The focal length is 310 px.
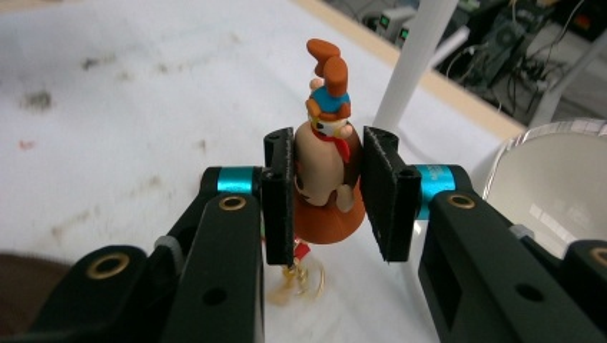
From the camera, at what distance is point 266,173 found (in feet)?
0.28

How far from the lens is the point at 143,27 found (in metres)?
0.38

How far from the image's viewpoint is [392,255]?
0.302ft

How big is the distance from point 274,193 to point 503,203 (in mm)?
184

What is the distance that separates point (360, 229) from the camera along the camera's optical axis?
0.777ft

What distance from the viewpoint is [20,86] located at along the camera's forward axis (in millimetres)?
290

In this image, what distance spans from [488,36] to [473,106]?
4.506ft

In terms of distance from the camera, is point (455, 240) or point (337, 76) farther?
point (337, 76)

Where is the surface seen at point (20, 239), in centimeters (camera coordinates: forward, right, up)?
(20.3, -18.5, -4.5)

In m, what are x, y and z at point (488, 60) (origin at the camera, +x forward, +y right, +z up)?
(1.459, 0.877, 0.522)

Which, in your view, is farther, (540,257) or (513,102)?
(513,102)

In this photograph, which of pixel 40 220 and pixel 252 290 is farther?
pixel 40 220

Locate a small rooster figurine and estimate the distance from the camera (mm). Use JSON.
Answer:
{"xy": [322, 186], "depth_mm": 116}

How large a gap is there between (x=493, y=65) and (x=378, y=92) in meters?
1.44

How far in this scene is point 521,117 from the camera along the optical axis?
1.45 m

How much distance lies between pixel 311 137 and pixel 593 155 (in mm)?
177

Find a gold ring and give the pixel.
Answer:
[305,279]

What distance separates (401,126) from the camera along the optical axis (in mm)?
316

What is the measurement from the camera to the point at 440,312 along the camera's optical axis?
0.239 feet
